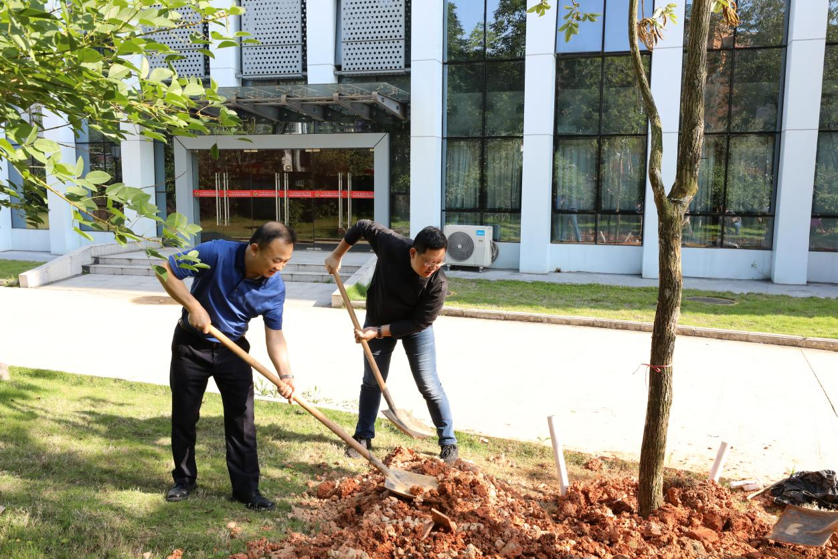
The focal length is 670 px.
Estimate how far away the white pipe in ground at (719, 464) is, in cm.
421.5
